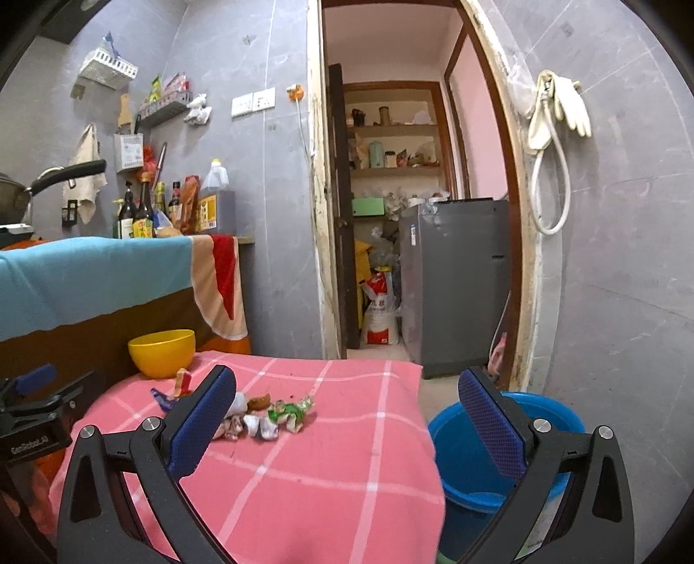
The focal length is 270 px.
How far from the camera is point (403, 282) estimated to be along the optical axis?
1569 mm

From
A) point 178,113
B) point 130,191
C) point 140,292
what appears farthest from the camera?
point 178,113

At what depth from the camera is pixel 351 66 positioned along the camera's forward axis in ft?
5.589

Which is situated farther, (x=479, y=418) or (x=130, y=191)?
(x=130, y=191)

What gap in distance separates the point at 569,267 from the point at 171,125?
1.605 metres

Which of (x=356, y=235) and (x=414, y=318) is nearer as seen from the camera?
(x=414, y=318)

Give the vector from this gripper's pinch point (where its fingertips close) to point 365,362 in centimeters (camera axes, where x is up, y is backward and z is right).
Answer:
(-8.7, -31.4, 3.5)

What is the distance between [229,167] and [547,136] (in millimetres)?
1042

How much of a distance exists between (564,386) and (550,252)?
0.476m

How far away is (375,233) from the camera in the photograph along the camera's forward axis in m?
1.765

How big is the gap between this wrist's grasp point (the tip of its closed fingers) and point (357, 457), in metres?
0.154

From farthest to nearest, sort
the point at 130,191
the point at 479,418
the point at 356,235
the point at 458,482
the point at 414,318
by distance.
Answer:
the point at 356,235
the point at 414,318
the point at 130,191
the point at 458,482
the point at 479,418

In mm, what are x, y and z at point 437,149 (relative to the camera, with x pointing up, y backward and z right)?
(1150, -1882, 763)

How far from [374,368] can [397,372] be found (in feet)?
0.129

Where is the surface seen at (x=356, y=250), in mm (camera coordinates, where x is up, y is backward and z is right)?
(251, -1710, 76)

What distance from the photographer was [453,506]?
0.778ft

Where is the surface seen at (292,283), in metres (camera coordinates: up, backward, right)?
(0.017, -0.841, -0.167)

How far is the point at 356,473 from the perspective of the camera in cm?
19.9

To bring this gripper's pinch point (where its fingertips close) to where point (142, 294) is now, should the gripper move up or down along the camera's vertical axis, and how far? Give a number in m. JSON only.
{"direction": "up", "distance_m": 0.027}

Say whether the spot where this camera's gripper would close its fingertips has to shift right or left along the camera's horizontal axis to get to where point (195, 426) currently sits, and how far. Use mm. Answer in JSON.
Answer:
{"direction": "left", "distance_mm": 50}

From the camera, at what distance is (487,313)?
115.2 cm

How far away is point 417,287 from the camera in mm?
1252

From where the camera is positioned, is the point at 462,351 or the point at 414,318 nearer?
the point at 462,351

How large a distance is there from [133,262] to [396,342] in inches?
63.72

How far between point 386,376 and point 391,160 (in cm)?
196.3

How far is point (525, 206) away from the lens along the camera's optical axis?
2.371 ft

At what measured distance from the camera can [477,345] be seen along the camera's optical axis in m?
1.185
